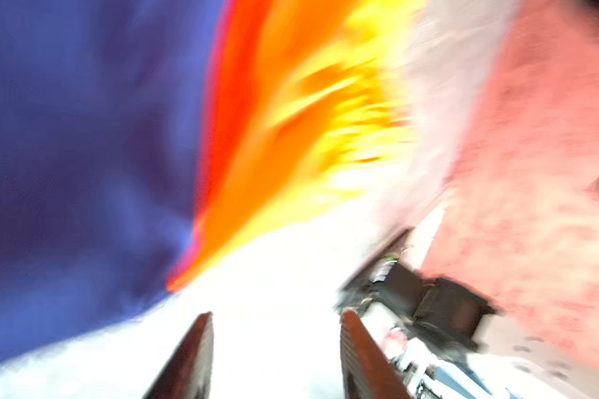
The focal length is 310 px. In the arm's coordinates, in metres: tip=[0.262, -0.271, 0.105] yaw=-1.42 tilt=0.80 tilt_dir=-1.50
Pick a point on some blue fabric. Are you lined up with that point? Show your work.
Blue fabric: pixel (32, 2)
Going straight down, the gripper lands at: (146, 204)
Offset right in the picture ≈ -0.024 m
Offset up in the picture ≈ 0.084 m
Picture right, in the arm's axes = (cos(yaw), sin(yaw)) = (cos(-1.42), sin(-1.42)) = (0.150, -0.989)
Picture up, in the arm's axes = (-sin(yaw), cos(yaw)) = (0.989, 0.150)
Move = offset right × picture right + offset up × picture up = -0.024 × (0.150, -0.989) + 0.084 × (0.989, 0.150) = (0.079, 0.036) m
New position = tip + move = (0.262, -0.271) + (0.079, 0.036) = (0.341, -0.235) m
Length of the move = √(0.079² + 0.036²) = 0.087 m
Lined up (within 0.02 m)? 0.087 ≥ 0.02, so no
